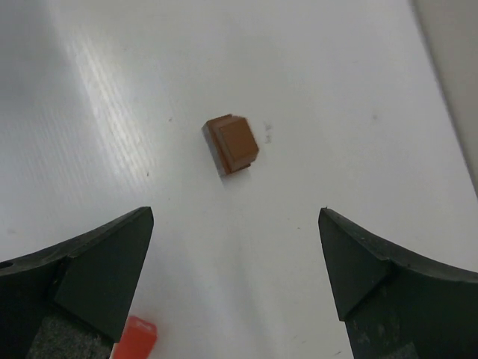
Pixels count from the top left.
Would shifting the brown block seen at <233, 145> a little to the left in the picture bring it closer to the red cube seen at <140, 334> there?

Yes

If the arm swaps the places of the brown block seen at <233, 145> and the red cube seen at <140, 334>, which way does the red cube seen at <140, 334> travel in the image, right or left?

Right

